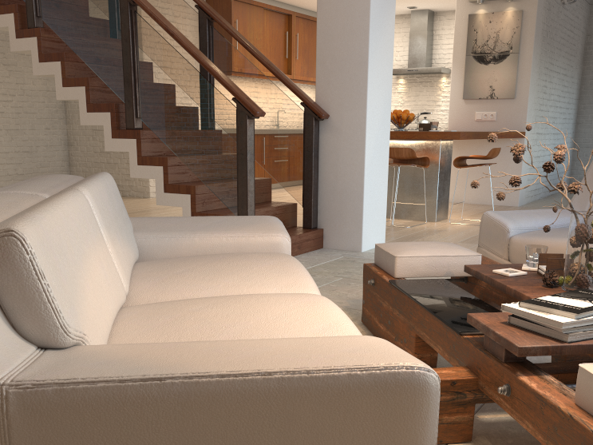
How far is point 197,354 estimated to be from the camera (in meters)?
1.36

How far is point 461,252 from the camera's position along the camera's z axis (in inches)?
124

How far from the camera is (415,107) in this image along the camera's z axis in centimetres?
1245

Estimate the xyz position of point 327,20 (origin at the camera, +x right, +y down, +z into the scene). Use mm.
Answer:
(232, -1493, 5484)

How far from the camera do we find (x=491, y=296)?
3.03m

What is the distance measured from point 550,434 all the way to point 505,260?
2084 mm

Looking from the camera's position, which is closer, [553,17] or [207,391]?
[207,391]

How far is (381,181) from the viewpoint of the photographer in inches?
225

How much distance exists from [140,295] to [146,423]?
1.23 metres

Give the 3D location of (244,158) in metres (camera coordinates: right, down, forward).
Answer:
(-0.35, -0.42, 4.80)

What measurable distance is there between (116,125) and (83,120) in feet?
1.13

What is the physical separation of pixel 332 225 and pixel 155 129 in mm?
1551

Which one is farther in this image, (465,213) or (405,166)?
(465,213)

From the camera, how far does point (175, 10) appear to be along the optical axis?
6139 mm

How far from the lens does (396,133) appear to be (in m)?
7.09

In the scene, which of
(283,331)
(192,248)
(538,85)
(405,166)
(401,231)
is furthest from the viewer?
(538,85)

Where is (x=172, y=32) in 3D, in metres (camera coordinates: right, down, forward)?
(-0.85, -1.29, 4.99)

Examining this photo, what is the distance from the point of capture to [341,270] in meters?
4.79

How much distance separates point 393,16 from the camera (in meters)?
5.65

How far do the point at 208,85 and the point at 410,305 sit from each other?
2.76 meters

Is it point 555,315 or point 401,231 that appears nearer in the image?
point 555,315

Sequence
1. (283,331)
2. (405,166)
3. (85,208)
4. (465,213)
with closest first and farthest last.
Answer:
(283,331) < (85,208) < (405,166) < (465,213)

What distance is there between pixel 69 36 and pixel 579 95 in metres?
8.70
